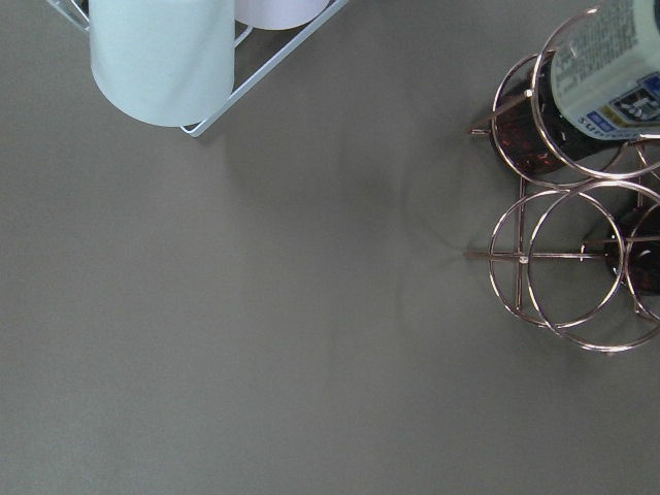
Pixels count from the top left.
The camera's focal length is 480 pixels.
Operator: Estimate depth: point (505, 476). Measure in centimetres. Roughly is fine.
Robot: Roughly 36 centimetres.
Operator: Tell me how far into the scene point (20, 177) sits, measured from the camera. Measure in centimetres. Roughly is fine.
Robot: Roughly 35 centimetres.
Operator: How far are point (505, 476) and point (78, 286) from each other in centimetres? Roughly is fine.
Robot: Roughly 35 centimetres.
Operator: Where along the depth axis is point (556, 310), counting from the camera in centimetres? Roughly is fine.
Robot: Roughly 36 centimetres.
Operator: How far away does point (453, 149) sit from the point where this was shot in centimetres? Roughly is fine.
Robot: Roughly 35 centimetres.
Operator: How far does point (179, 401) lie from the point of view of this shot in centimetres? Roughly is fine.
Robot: Roughly 36 centimetres.
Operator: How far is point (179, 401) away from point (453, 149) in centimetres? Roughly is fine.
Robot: Roughly 27 centimetres.
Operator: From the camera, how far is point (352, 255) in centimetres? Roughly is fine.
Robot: Roughly 35 centimetres.
